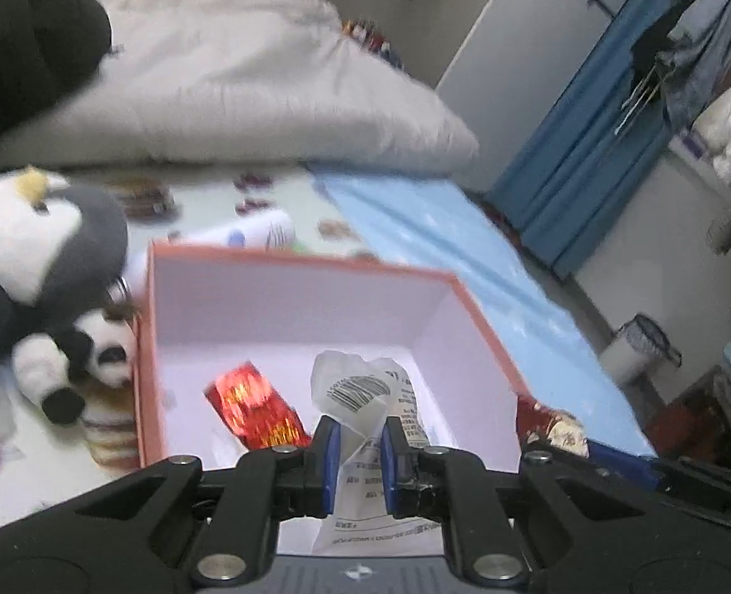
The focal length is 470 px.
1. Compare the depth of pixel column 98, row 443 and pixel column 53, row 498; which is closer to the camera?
pixel column 53, row 498
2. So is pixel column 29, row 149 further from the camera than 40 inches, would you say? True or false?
false
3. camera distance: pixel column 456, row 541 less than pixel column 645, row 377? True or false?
true
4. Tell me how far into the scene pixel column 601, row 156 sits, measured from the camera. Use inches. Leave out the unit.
76.6
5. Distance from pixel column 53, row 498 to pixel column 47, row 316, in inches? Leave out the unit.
5.8
